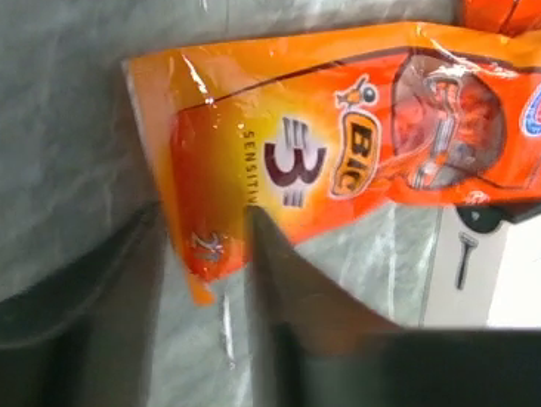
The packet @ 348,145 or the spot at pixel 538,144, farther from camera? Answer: The spot at pixel 538,144
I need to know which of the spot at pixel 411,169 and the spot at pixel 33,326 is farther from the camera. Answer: The spot at pixel 411,169
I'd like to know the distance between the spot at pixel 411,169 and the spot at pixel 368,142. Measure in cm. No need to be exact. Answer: Around 3 cm
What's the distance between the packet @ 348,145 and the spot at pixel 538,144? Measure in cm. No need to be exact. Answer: Around 8 cm
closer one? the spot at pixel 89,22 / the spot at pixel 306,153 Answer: The spot at pixel 89,22
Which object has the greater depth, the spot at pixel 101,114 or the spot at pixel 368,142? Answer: The spot at pixel 368,142
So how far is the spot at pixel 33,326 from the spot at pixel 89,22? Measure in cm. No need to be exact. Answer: Around 8 cm
